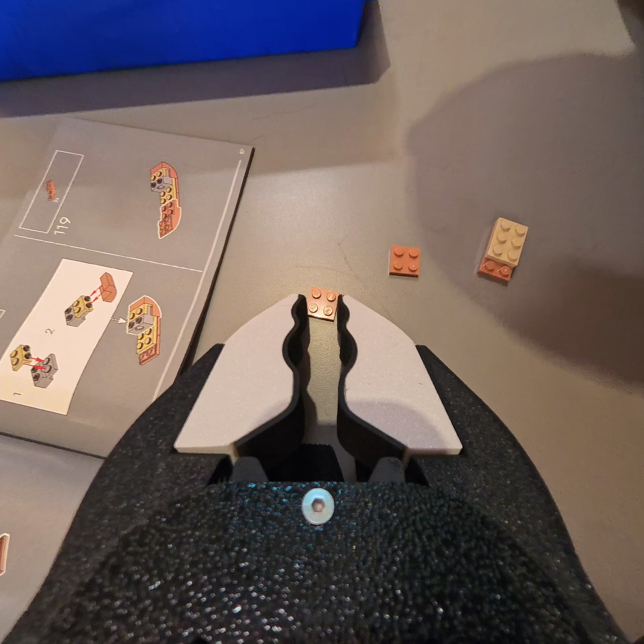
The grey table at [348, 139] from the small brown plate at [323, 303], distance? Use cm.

10.8cm

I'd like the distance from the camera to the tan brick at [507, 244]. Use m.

0.147m

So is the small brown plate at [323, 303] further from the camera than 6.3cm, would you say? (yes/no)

yes

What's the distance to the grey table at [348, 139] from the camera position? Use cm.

16.9cm

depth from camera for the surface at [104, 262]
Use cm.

15.2cm

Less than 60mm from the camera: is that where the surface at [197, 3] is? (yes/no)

no

